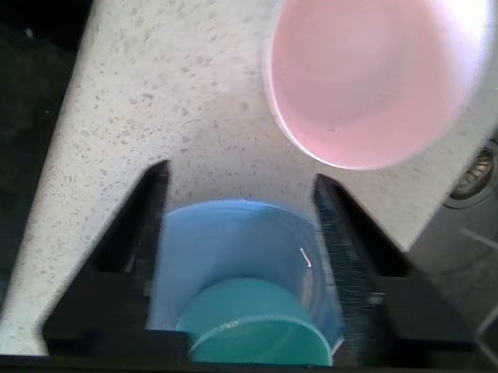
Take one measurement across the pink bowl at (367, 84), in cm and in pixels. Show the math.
Real size ≈ 12.1 cm
Endpoints: (268, 84), (473, 84)
Size in the image = 473 - 268 = 205 px
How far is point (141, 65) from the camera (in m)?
0.209
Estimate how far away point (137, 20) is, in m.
0.201
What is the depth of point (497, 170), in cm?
54.6
